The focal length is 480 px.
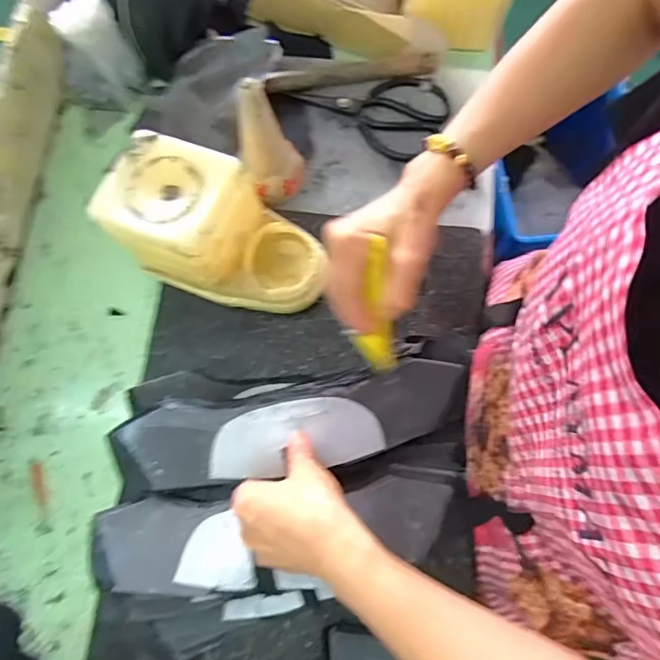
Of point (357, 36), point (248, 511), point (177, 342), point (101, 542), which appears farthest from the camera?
point (357, 36)

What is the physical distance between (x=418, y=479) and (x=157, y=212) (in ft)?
1.063

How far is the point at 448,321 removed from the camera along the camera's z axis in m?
0.490

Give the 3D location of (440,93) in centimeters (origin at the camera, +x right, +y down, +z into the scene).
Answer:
(12.6, -27.0, 55.0)

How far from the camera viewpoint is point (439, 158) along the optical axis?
1.168ft

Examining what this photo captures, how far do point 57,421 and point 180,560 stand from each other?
8.50 inches

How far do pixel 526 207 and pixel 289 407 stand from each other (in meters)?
0.852

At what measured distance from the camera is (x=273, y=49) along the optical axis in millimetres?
525

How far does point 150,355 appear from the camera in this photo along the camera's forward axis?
495mm

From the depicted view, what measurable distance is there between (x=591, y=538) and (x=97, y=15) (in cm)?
64.7

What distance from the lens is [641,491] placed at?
0.164 m

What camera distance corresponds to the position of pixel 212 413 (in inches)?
16.90

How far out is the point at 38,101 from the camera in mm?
537

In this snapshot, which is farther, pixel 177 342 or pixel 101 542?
pixel 177 342

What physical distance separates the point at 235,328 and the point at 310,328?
77 millimetres

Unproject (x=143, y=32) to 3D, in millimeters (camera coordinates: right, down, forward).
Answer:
(-215, -343, 556)

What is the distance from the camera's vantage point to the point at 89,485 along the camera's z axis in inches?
19.36

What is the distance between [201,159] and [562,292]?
32.4cm

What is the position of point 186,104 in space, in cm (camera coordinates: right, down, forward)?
(-16.7, -26.3, 56.2)

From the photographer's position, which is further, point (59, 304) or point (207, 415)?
point (59, 304)

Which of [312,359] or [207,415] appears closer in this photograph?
[207,415]

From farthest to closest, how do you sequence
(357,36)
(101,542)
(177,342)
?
(357,36), (177,342), (101,542)

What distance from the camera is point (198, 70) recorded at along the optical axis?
0.539m
